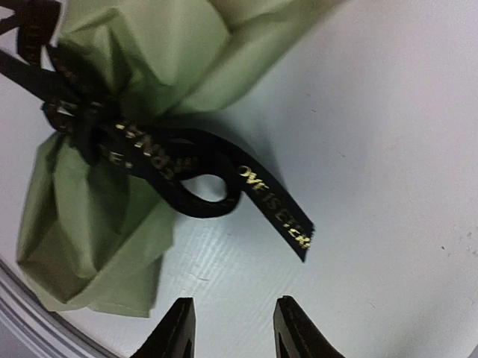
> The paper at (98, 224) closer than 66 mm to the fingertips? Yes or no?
No.
